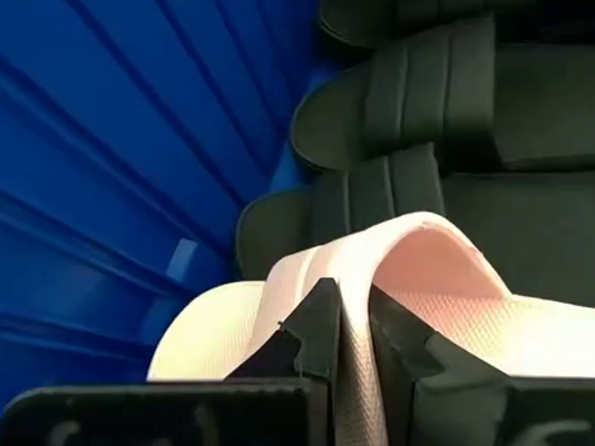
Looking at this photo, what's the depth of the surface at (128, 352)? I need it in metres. Somewhere near 0.174 metres.
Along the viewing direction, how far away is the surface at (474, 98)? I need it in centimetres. Close to 19.3 centimetres.
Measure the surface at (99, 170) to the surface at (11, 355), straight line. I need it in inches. 2.5 inches
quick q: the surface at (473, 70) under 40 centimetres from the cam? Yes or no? yes
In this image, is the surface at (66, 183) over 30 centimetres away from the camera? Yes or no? no
